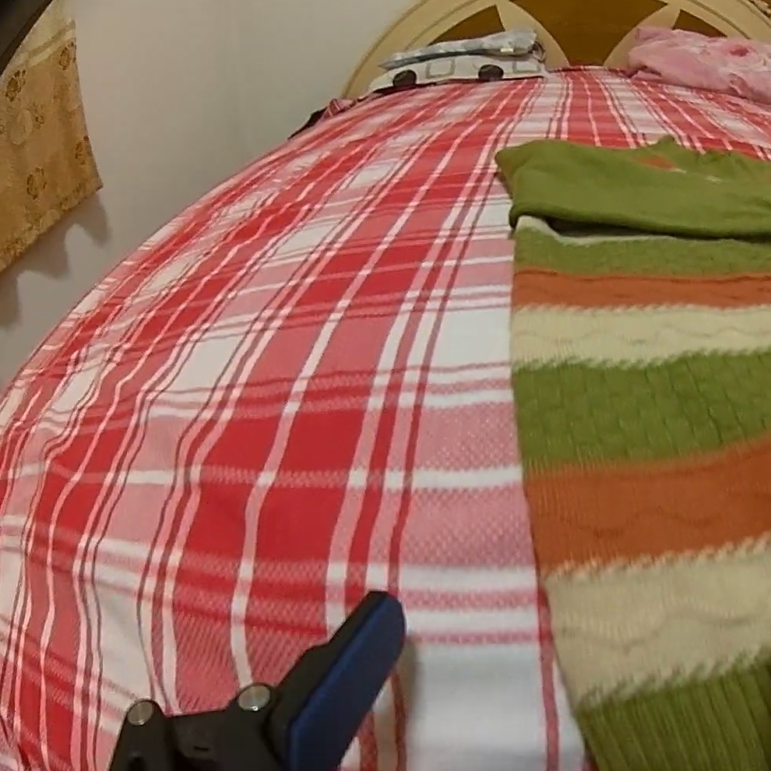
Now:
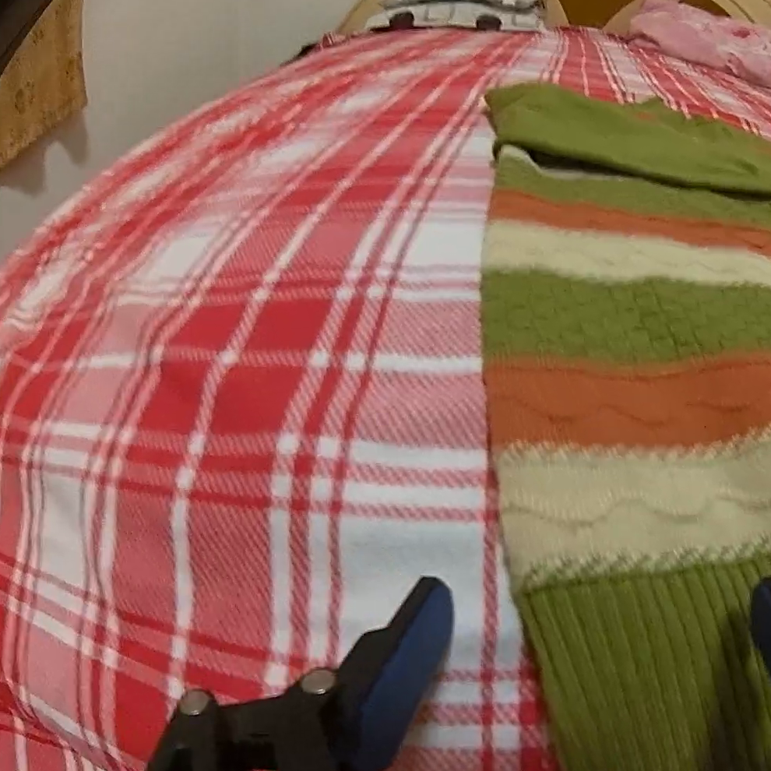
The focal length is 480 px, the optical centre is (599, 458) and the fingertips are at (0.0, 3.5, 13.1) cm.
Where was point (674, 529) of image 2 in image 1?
[728, 634]
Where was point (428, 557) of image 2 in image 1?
[486, 679]
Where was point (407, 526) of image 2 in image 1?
[463, 650]
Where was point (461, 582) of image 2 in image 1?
[520, 700]
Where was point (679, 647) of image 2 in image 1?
[736, 748]
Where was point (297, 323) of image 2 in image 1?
[331, 439]
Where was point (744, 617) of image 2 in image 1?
out of view
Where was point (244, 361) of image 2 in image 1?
[282, 483]
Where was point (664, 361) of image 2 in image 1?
[707, 451]
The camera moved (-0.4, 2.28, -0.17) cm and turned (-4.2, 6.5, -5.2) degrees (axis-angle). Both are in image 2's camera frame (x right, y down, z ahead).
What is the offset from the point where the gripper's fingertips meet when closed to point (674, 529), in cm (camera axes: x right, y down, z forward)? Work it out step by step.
Match in image 1: (728, 634)
Lens distortion: too large to triangulate
Estimated depth: about 13.6 cm
Right of the camera = (x - centre x) * depth / focal length = (674 - 599) * 13.6 / 480 = 2.1 cm
Down from the camera = (y - centre y) * depth / focal length = (529 - 458) * 13.6 / 480 = 2.0 cm
From the fingertips = (right, down, depth) - fingertips = (2.1, 2.0, 13.6) - (0.0, 3.5, 13.1) = (2.1, -1.5, 0.5) cm
If I closed now, would that point be between the fingertips? maybe
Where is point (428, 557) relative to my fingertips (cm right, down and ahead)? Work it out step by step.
Match in image 1: (486, 679)
Lens distortion: too large to triangulate
Estimated depth: about 12.3 cm
Right of the camera: about -4.7 cm
Down from the camera: about 2.7 cm
From the fingertips = (right, down, depth) - fingertips = (-4.7, 2.7, 12.3) - (0.0, 3.5, 13.1) = (-4.7, -0.8, -0.8) cm
If I closed now, would that point be between the fingertips? maybe
